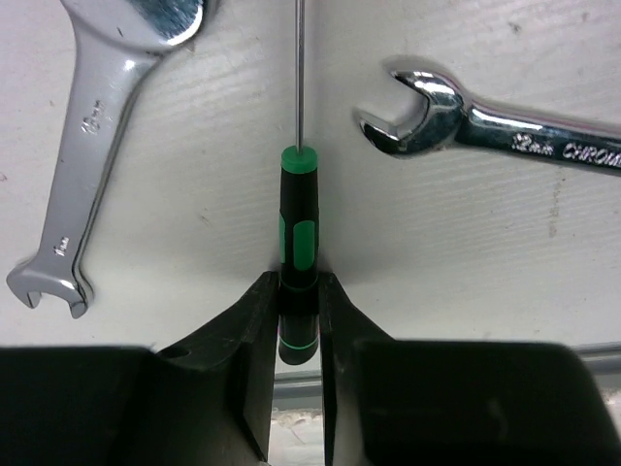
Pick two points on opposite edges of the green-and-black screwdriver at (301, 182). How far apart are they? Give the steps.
Real size ~ 1.0 cm
Endpoints: (281, 182), (316, 182)
Apparent size = 316 - 281 = 35 px
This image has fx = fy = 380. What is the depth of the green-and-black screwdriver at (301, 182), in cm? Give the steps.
Depth = focal length * real size / apparent size = 380 * 1.0 / 35 = 10.9 cm
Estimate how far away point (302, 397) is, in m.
0.220
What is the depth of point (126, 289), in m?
0.162
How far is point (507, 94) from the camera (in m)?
0.096
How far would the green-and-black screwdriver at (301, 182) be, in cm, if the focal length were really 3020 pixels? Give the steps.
Depth = focal length * real size / apparent size = 3020 * 1.0 / 35 = 86.3 cm
